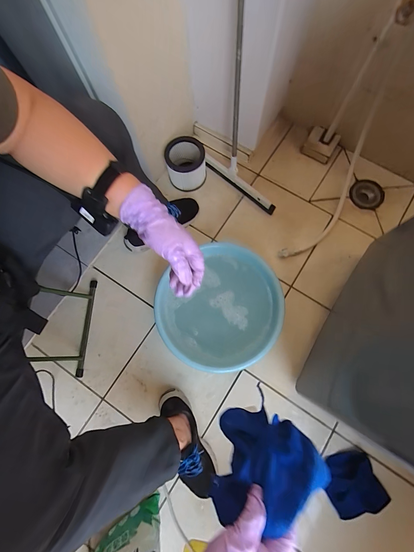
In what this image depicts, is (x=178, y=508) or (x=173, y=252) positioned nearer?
(x=173, y=252)

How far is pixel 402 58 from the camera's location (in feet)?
2.101

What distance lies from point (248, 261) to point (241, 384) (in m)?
0.369

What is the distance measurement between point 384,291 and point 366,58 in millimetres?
630

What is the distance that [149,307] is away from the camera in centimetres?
81.3

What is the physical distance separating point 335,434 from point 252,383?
0.860ft

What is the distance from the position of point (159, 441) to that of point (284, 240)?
66.9 centimetres

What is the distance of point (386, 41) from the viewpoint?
1.930ft

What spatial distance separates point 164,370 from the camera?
2.516 feet

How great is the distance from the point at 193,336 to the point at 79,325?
367 millimetres

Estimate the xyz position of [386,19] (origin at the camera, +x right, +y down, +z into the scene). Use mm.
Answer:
(404, -578, 567)

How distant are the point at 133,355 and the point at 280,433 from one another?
1.738 ft

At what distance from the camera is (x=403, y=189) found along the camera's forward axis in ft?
2.877

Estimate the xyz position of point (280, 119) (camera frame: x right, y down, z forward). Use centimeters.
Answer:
(26.5, -56.3, 90.6)

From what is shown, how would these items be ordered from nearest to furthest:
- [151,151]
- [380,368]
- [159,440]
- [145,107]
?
[159,440]
[380,368]
[151,151]
[145,107]

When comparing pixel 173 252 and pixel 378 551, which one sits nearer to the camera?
pixel 173 252

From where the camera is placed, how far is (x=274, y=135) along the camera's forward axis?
91.1cm

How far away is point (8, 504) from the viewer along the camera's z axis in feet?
1.021

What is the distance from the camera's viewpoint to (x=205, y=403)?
2.420 ft

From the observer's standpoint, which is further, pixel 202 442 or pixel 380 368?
pixel 202 442

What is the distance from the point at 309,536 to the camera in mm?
649

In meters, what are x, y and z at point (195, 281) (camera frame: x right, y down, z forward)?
(-0.019, 0.009, 0.394)

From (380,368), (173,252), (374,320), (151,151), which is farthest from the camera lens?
(151,151)
